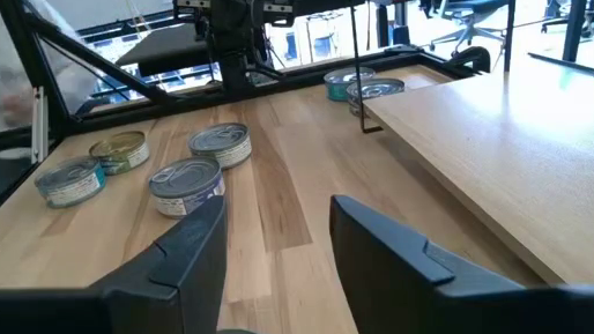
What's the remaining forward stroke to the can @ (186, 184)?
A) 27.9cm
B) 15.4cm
A

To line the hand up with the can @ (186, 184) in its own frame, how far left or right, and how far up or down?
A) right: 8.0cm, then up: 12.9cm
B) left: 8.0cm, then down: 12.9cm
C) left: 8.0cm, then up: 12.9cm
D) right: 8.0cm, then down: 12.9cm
B

